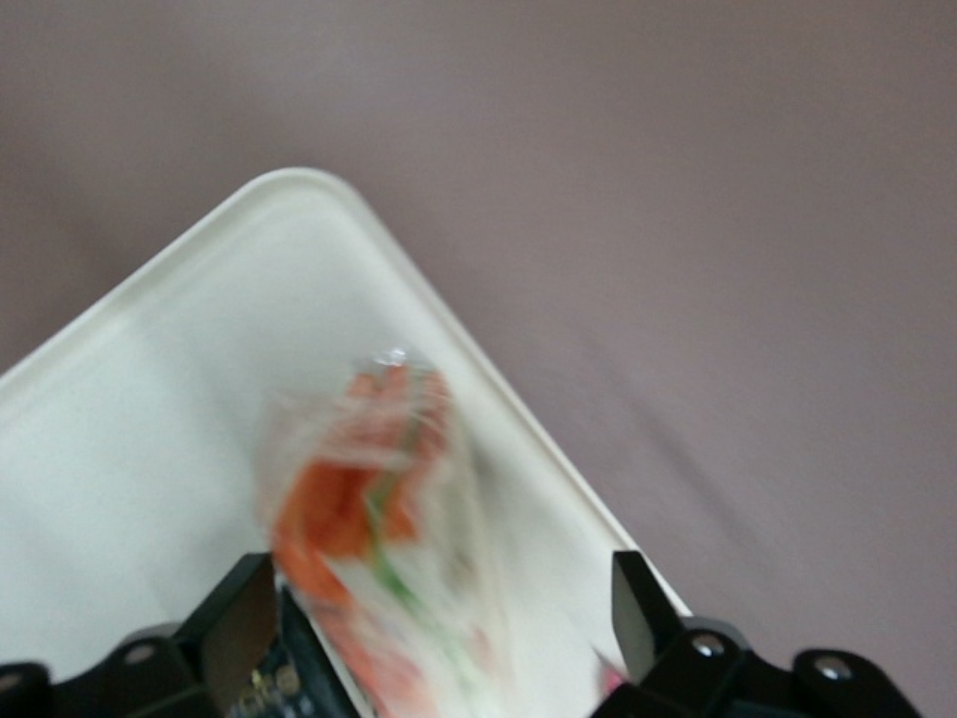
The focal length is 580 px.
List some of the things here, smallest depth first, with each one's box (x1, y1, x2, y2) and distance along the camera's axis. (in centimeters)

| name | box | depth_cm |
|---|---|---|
| clear plastic food bag | [260, 352, 508, 718] | 18.4 |
| white plastic tray | [0, 169, 634, 718] | 24.9 |

